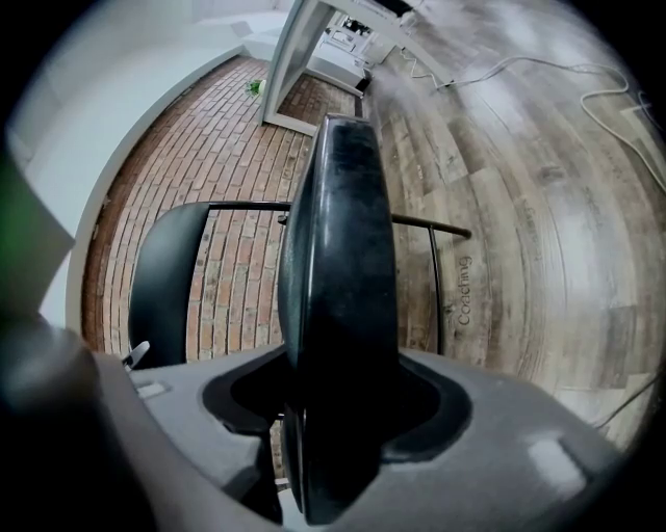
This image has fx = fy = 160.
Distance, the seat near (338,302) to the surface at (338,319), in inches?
0.4 inches

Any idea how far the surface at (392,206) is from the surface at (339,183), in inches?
29.1 inches

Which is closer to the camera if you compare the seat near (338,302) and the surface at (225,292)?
the seat near (338,302)

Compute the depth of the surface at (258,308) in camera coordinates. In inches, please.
24.3 inches

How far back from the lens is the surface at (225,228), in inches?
23.3 inches

